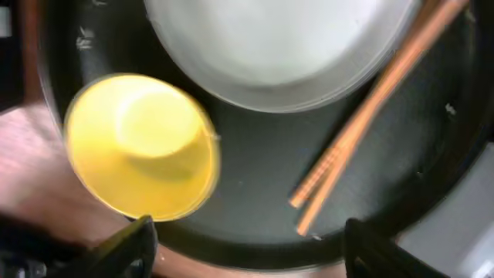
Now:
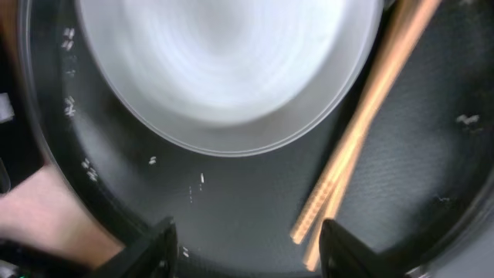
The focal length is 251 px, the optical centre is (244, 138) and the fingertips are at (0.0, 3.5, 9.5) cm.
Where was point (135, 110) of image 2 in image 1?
[179, 59]
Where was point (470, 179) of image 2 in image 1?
[441, 156]
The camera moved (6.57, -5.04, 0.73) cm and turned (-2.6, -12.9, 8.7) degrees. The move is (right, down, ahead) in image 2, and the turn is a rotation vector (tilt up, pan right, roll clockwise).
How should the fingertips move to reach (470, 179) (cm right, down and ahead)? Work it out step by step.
Match in image 1: (441, 156)
Lens distortion: small
Without the rotation = (441, 156) rotated by (2.6, 12.9, -8.7) degrees = (554, 105)
Shift in x = 554 - 470 = 84 px
Pixels from centre = 554 - 244 = 310 px
Depth = (focal length · move right - pixels from centre · move ahead) / shift = (251 · 6.57 - 310 · 0.73) / 84 = (1649.07 - 226.3) / 84 = 1422.77 / 84 = 16.9 cm
Right of the camera ≈ 15.4 cm
Down from the camera ≈ 2.8 cm
Offset = (right, down, depth) - fingertips = (15.4, 2.8, 16.9) - (0.0, 3.5, 9.5) = (15.4, -0.7, 7.4) cm
Is that point where the fingertips would close? no
